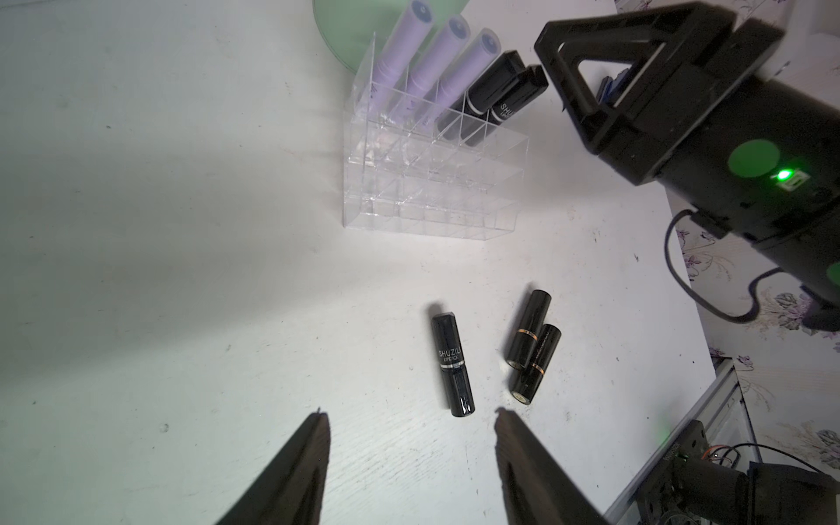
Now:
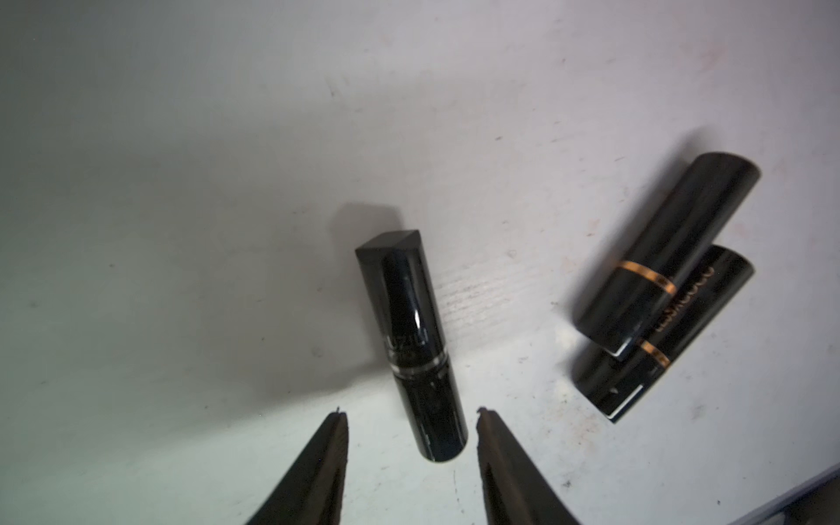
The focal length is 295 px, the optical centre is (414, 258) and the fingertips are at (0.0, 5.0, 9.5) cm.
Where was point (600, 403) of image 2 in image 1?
[523, 393]
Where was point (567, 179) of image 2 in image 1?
[493, 297]
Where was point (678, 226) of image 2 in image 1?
[532, 315]
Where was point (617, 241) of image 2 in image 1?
[514, 323]
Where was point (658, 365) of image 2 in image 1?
[540, 373]
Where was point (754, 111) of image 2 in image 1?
[546, 276]
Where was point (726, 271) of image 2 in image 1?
[553, 333]
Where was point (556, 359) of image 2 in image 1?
[501, 379]
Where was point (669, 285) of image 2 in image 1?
[535, 336]
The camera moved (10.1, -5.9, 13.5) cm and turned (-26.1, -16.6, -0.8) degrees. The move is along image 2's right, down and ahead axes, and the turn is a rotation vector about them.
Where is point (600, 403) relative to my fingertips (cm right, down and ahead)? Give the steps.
Same point in image 1: (523, 393)
Lens distortion: small
Corrected for the turn = (523, 393) rotated by (26.1, 16.6, 0.8) degrees = (617, 261)
Disparity in y = 261 - 403 = -142 px
Pixels from centre = 261 - 258 = 3 px
Depth = (focal length * move down - pixels from centre * move ahead) / disparity = (295 * (-5.9) - 3 * 13.5) / (-142) = (-1740.5 - 40.5) / (-142) = -1781 / (-142) = 12.5 cm
Right of the camera ≈ 7.9 cm
Down from the camera ≈ 5.8 cm
From the fingertips = (right, down, depth) - fingertips = (7.9, 5.8, 12.5) - (0.0, 5.0, 9.5) = (7.9, 0.8, 3.0) cm
If I closed now, would that point be between the fingertips? no
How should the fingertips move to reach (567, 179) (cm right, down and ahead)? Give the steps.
Same point in image 1: (493, 297)
Lens distortion: small
Corrected for the turn = (493, 297) rotated by (26.1, 16.6, 0.8) degrees = (604, 156)
Disparity in x = 604 - 567 = 37 px
Pixels from centre = 604 - 414 = 190 px
Depth = (focal length * move right - pixels from centre * move ahead) / disparity = (295 * 10.1 - 190 * 13.5) / 37 = (2979.5 - 2565) / 37 = 414.5 / 37 = 11.2 cm
Right of the camera ≈ 5.8 cm
Down from the camera ≈ -2.8 cm
From the fingertips = (right, down, depth) - fingertips = (5.8, -2.8, 11.2) - (0.0, 5.0, 9.5) = (5.8, -7.8, 1.7) cm
If I closed now, would that point be between the fingertips? no
